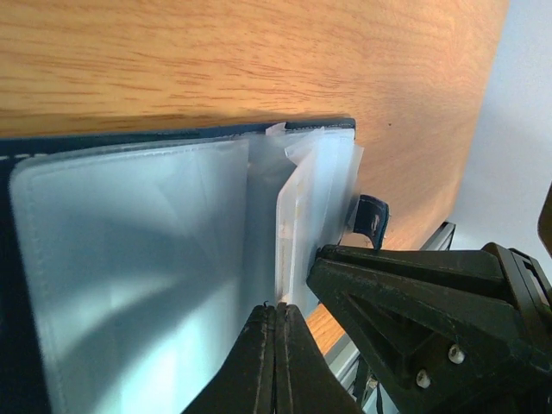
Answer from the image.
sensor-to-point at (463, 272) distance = 144 millimeters.
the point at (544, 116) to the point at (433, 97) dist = 346 millimeters.
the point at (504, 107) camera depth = 517 millimeters.
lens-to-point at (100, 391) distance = 81 millimeters.
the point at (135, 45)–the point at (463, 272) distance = 147 millimeters.
